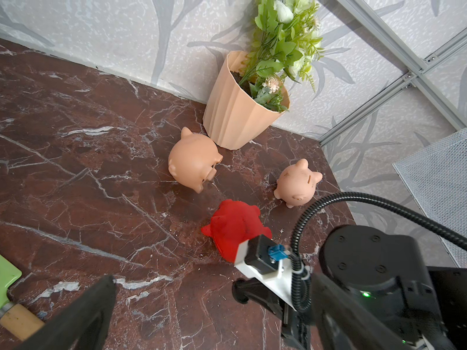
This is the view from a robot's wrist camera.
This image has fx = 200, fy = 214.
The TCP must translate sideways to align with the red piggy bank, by 4.4 centimeters to the right.
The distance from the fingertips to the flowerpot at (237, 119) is 42.9 centimeters.
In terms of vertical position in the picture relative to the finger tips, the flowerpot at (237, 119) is further up.
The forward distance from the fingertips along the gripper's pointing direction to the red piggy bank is 22.0 centimeters.
